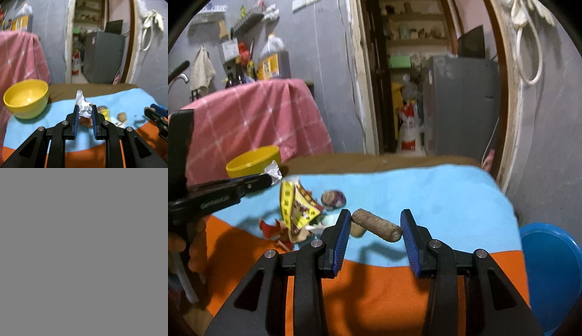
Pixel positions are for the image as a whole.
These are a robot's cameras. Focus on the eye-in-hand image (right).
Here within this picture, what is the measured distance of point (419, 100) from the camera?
141.7cm

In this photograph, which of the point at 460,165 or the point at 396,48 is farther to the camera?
the point at 396,48

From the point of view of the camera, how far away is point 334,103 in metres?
0.648

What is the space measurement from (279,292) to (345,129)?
70.6 cm

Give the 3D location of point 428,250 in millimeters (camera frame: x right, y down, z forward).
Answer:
(30, 42, 74)

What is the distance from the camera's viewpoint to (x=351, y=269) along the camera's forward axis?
124 millimetres

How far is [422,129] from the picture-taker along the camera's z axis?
152.2 centimetres

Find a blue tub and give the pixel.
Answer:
[551,271]

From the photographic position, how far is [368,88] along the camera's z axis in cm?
60.8

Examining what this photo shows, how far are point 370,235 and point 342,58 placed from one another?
26.79 inches

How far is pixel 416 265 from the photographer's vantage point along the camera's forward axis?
68 mm

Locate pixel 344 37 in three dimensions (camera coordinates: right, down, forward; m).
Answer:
(-0.121, -0.573, 0.485)

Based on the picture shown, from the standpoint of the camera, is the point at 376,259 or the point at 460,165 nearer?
the point at 376,259

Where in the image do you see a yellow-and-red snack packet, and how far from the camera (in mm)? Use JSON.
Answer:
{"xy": [297, 211], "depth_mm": 167}

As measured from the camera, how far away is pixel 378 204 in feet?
0.657

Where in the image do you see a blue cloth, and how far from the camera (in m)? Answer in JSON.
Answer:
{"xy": [440, 196], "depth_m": 0.174}

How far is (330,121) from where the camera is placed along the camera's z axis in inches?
27.27

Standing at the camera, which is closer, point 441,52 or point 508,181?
point 508,181

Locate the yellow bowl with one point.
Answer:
(253, 161)

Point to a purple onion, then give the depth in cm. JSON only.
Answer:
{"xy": [334, 199], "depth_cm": 21.2}

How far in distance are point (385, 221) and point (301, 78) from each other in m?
0.773

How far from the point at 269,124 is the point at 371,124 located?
1.401 feet
